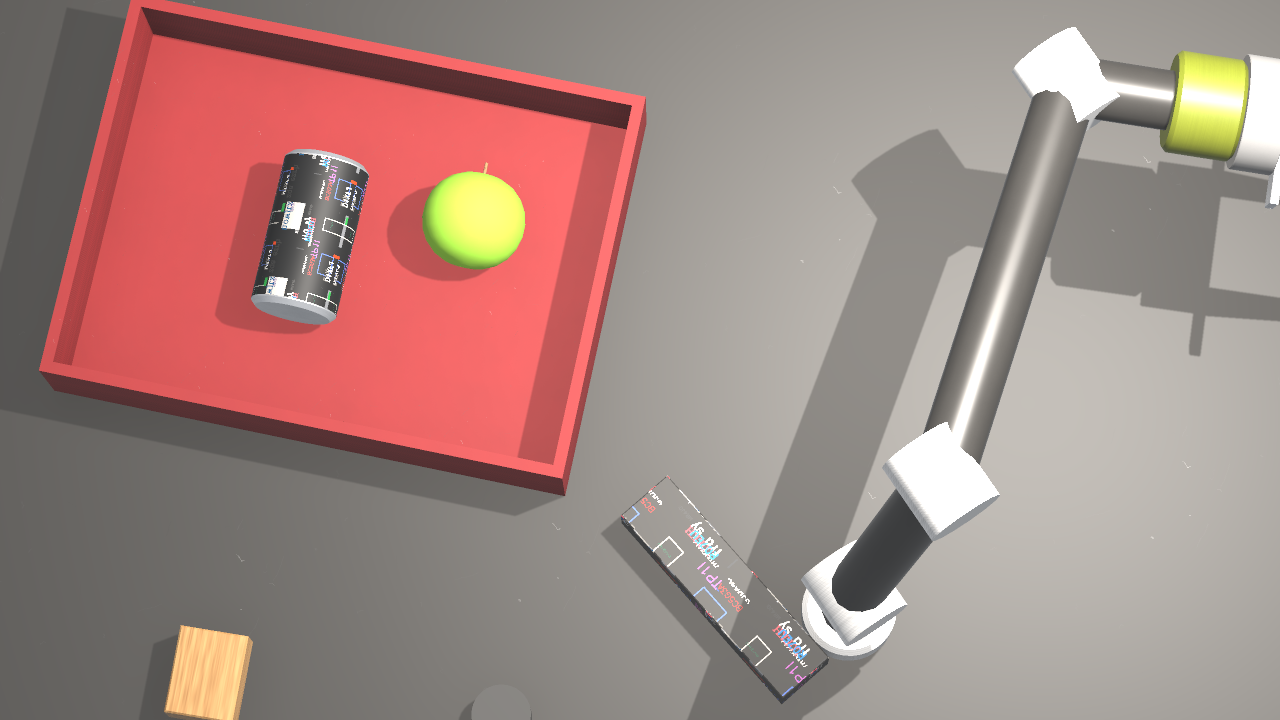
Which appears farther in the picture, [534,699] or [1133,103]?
[534,699]

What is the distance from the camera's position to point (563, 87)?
2957mm

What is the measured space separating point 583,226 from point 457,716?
0.390m

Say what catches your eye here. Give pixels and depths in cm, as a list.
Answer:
- box (724, 589): 291.4 cm
- can (310, 236): 294.1 cm

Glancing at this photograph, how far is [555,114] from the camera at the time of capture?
302.5 centimetres

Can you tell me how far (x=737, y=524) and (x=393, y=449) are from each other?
10.53 inches

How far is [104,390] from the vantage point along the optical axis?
9.644 feet

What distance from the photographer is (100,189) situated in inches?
116.62

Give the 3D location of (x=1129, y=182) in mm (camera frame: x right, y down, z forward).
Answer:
(378, -137, 3014)

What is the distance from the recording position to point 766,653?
290.4 cm

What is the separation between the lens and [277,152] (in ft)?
9.917

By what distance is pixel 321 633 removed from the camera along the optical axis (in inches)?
116.03

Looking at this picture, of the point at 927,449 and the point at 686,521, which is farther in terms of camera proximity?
the point at 686,521

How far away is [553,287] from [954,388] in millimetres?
518

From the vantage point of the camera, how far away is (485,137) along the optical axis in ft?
9.920

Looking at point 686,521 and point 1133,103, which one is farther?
point 686,521

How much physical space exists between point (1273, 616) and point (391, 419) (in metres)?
0.684

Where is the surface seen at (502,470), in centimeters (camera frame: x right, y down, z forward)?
(-10.3, 8.3, 291.4)
